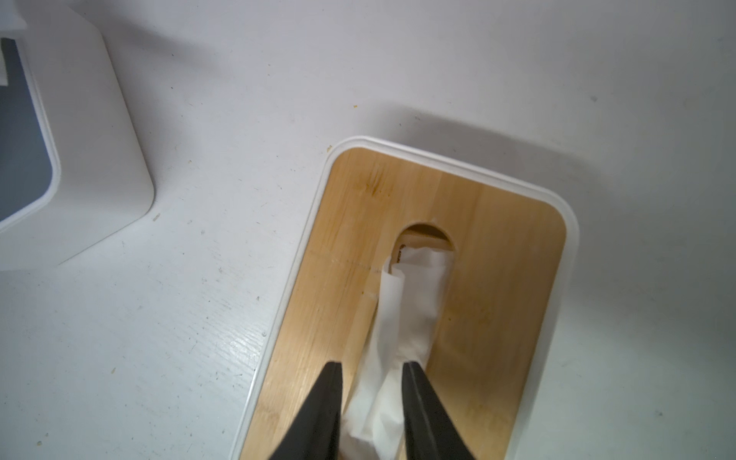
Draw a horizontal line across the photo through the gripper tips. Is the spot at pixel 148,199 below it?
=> No.
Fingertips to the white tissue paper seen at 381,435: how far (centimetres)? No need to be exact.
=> 5 cm.
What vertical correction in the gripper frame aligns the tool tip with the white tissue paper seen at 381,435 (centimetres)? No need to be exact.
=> Down 5 cm.
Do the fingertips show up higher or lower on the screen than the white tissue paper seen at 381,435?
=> Higher.
